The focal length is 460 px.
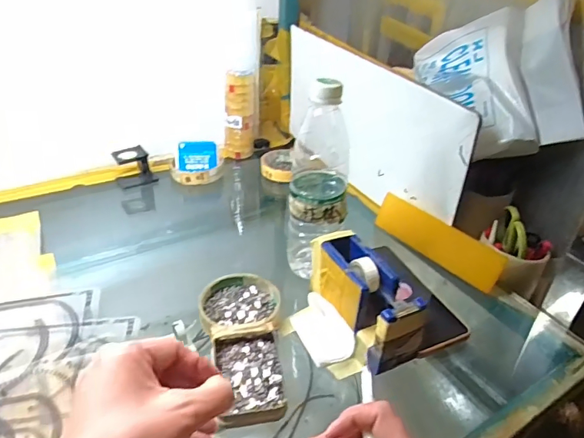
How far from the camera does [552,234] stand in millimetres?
586

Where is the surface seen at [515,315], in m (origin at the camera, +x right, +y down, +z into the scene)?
(0.265, 0.114, 0.523)

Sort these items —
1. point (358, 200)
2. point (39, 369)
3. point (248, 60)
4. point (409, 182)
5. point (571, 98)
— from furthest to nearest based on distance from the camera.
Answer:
1. point (248, 60)
2. point (358, 200)
3. point (409, 182)
4. point (571, 98)
5. point (39, 369)

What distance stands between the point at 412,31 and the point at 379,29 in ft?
0.310

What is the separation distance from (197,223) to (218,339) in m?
0.480

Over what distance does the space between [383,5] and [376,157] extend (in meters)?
0.333

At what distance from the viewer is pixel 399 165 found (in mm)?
641

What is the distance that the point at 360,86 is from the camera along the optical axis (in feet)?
2.230

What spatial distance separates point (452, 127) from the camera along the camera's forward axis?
530 millimetres

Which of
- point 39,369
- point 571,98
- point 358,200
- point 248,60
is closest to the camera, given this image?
point 39,369

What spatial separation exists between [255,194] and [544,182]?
511mm

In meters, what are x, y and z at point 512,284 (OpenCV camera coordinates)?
(0.271, 0.081, 0.544)

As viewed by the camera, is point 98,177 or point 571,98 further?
point 98,177

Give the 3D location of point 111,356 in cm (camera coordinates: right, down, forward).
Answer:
(-10.3, 7.9, 26.9)

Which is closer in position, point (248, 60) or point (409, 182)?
point (409, 182)

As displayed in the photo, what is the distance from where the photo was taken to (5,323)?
0.459 metres

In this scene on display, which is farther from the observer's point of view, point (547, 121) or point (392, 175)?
point (392, 175)

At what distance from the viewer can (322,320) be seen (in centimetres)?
48.1

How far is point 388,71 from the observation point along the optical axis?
0.621 metres

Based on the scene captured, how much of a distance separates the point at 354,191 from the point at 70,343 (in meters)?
0.451

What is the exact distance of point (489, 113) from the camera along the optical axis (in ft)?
1.771

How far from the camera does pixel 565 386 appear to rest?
430mm

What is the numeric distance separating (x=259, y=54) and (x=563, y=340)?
654 mm
